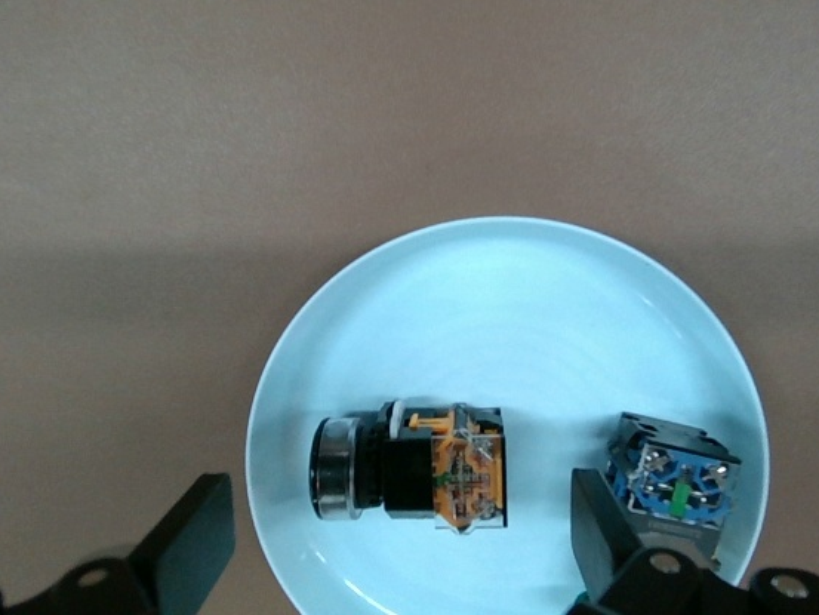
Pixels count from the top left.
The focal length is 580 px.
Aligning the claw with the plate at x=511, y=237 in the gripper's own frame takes 0.034 m right and 0.069 m up.
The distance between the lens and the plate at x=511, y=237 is 0.198 m.
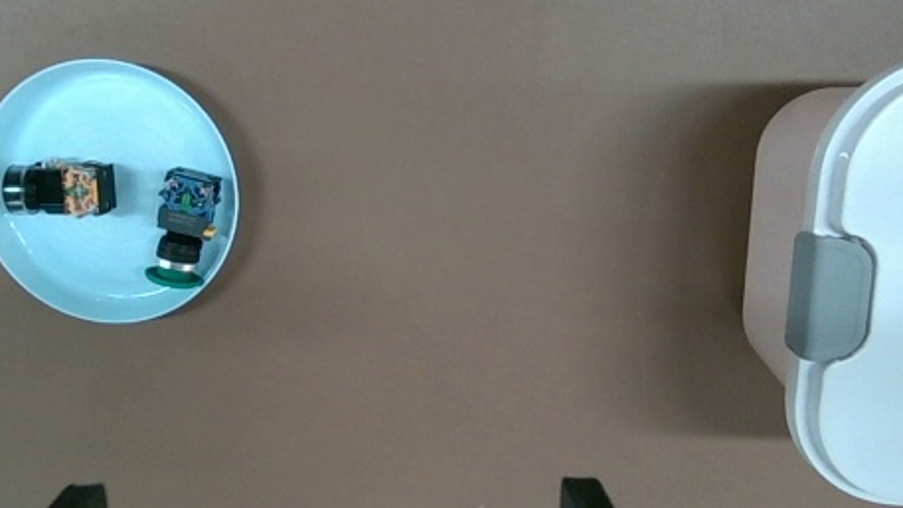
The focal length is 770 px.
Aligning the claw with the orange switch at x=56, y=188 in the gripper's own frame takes 0.212 m left and 0.043 m up.
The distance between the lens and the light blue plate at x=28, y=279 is 0.540 m.
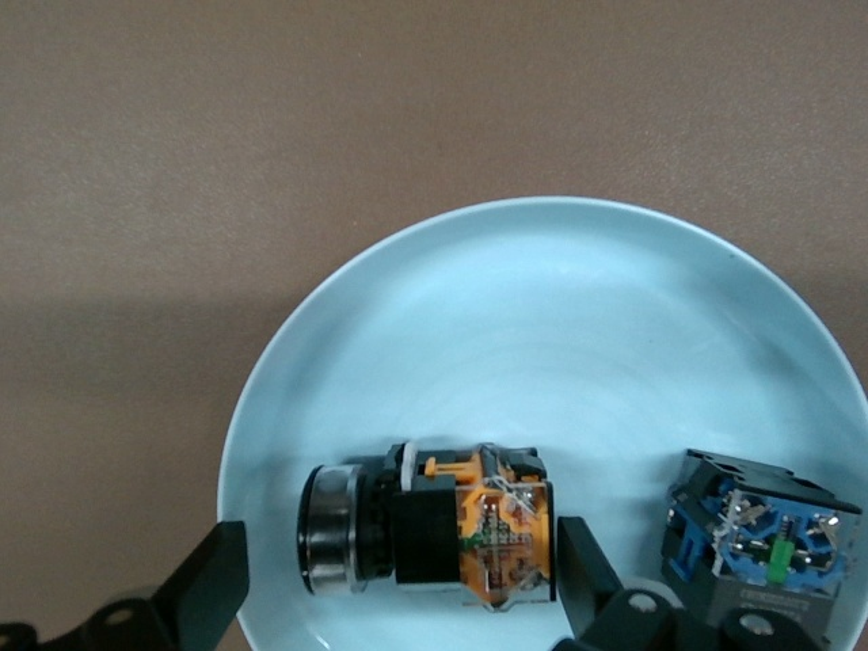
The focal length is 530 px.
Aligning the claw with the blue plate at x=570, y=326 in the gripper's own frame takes 0.049 m right and 0.064 m up.
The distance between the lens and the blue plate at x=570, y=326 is 0.154 m.
